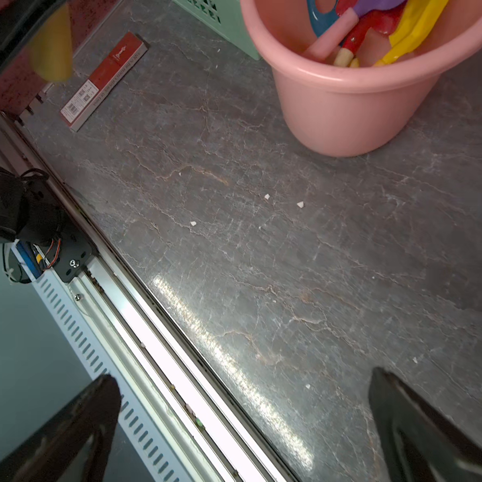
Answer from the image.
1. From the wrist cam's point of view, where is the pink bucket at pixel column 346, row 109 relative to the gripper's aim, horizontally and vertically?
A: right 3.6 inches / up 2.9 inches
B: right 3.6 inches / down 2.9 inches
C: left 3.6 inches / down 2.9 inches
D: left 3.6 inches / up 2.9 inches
A: right 3.6 inches / up 2.9 inches
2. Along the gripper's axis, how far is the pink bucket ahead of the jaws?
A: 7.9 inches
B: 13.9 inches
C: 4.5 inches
A: 7.9 inches
